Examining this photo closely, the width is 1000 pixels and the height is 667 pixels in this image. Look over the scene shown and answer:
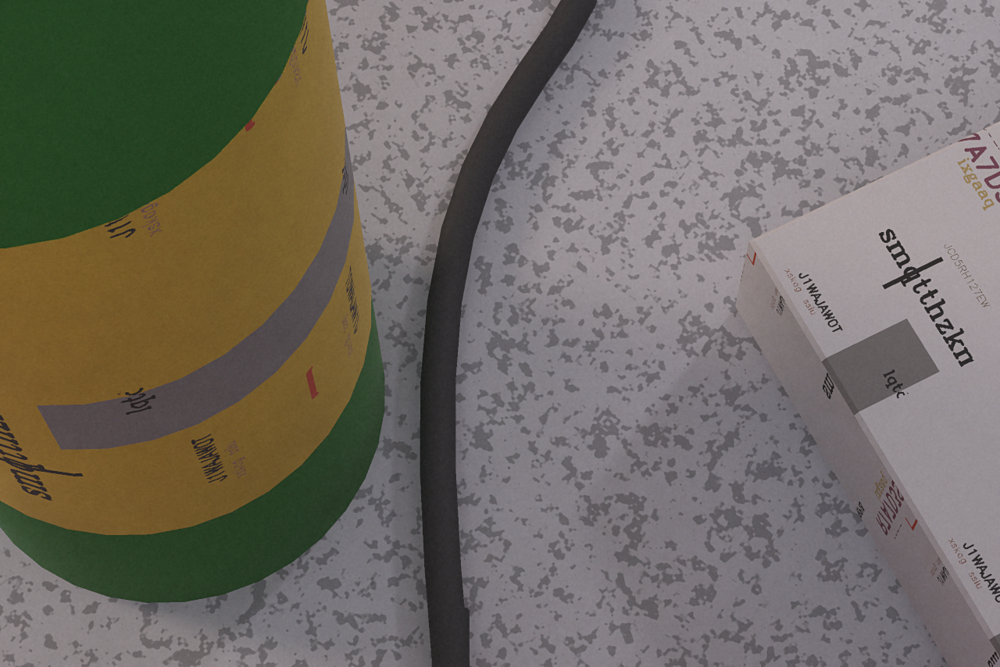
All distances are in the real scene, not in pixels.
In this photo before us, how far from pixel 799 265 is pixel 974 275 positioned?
29 millimetres

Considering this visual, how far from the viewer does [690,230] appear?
0.433m

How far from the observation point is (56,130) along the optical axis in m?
0.246

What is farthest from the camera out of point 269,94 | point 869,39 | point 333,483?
point 869,39

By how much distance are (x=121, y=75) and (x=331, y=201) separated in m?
0.080

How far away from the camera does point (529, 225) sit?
43.3 centimetres

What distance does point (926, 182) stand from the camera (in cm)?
40.2

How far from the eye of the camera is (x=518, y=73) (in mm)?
439

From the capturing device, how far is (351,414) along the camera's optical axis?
38.4cm

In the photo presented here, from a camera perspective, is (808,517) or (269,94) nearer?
(269,94)

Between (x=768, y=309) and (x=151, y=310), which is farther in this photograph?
(x=768, y=309)

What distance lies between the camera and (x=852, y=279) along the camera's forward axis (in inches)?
15.58

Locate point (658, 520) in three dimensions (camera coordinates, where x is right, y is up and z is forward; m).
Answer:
(0.028, -0.033, 0.412)

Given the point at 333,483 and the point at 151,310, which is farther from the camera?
the point at 333,483

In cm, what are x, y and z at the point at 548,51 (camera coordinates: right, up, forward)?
(0.9, 5.3, 44.0)

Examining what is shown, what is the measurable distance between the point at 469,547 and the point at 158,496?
0.074m

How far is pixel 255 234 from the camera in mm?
297

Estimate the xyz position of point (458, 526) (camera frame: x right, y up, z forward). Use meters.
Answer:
(-0.007, -0.033, 0.408)

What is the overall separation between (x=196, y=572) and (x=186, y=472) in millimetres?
49

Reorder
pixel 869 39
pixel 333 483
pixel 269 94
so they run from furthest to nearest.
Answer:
pixel 869 39, pixel 333 483, pixel 269 94

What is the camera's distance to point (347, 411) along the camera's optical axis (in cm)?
38.1

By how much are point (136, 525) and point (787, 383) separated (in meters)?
0.121

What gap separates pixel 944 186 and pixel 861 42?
5.5cm
